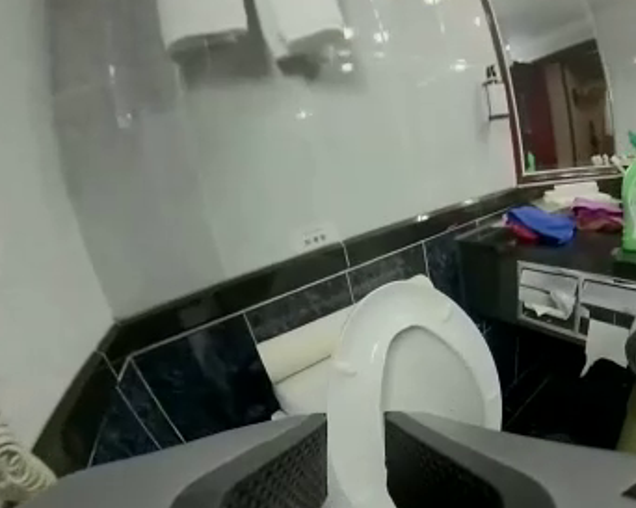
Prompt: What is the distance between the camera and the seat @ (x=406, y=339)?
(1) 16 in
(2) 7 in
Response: 1

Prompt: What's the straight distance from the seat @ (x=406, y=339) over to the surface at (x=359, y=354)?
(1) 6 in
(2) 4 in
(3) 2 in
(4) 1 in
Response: 2

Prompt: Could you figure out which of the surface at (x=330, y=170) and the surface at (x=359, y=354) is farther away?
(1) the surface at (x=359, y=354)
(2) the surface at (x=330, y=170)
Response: 2

